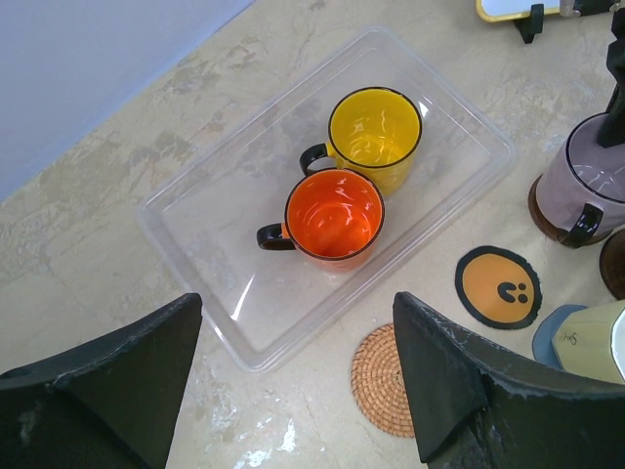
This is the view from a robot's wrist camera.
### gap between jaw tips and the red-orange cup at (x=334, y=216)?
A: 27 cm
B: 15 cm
A

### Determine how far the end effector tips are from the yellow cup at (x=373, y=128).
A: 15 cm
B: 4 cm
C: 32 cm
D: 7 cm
C

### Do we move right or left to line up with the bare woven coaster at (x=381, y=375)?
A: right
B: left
A

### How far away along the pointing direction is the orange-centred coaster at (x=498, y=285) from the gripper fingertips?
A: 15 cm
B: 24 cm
A

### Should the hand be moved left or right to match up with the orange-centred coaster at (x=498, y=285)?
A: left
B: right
B

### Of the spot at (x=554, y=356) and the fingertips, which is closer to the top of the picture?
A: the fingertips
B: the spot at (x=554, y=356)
A

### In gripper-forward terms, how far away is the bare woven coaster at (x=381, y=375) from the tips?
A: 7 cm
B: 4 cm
A

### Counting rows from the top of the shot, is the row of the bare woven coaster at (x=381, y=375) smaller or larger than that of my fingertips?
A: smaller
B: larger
B

